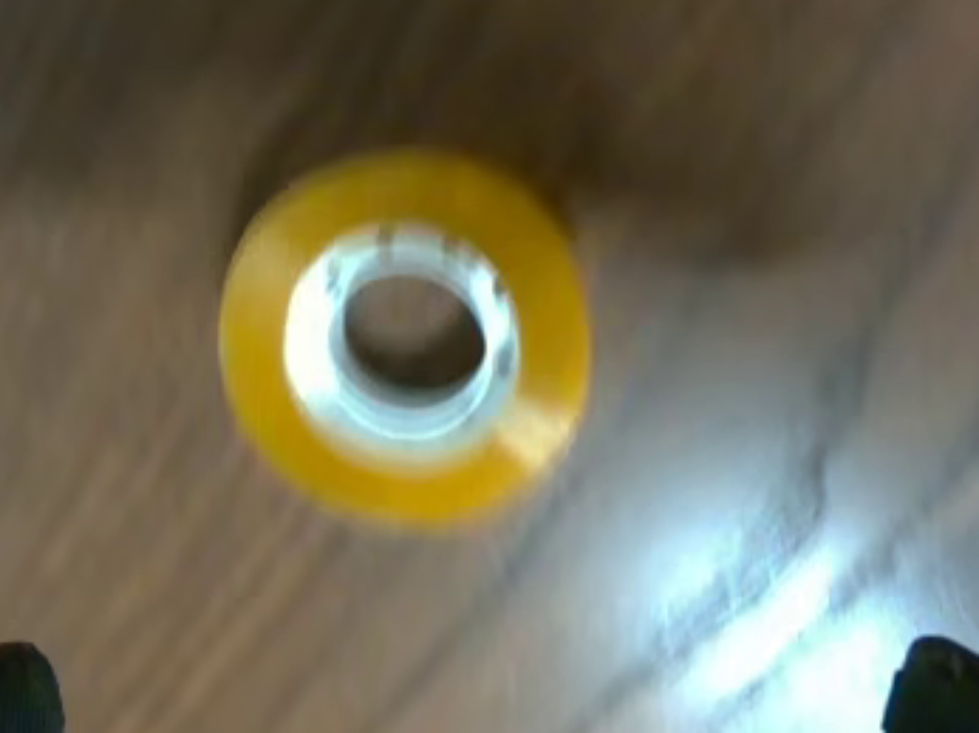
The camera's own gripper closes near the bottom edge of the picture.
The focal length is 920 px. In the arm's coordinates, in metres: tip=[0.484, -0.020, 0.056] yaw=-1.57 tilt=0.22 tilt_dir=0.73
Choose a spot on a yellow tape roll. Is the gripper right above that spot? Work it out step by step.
Yellow tape roll: at (408, 457)
Going straight down, the gripper lands at: (519, 480)
Error right in the image ≈ -0.016 m
Error up in the image ≈ 0.010 m
Image right, in the arm's axes = (cos(yaw), sin(yaw)) = (cos(-1.57), sin(-1.57)) = (0.001, -1.000)
Image up, in the arm's axes = (-sin(yaw), cos(yaw)) = (1.000, 0.001)
Move = error right * image right + error up * image up = -0.016 * (0.001, -1.000) + 0.010 * (1.000, 0.001) = (0.010, 0.016) m
New position = tip + move = (0.484, -0.020) + (0.010, 0.016) = (0.494, -0.004) m
Distance to move = sqrt(0.010^2 + 0.016^2) = 0.019 m
Lined up (within 0.02 m)? 0.019 < 0.02, so yes
